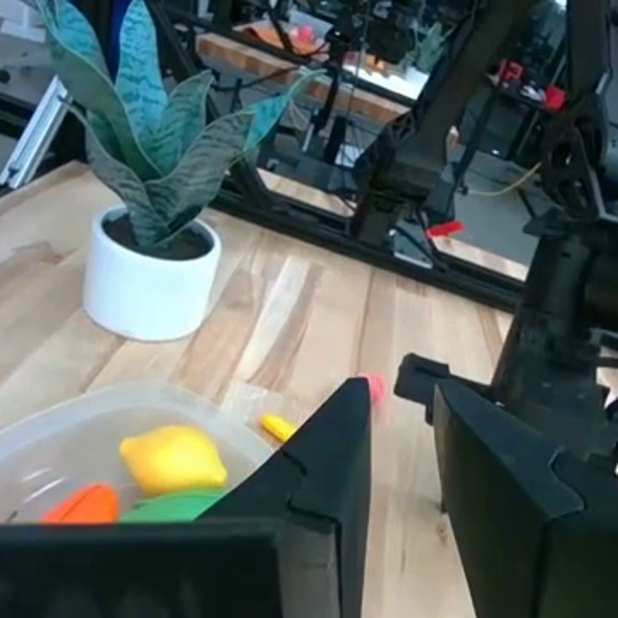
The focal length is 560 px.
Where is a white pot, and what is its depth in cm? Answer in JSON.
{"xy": [146, 292], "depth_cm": 41.4}
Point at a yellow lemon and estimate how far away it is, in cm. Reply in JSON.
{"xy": [172, 460], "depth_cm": 30.6}
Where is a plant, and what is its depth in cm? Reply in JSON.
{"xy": [162, 155], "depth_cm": 38.1}
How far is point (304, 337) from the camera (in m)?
0.52
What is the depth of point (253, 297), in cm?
53.9
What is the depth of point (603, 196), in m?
0.33
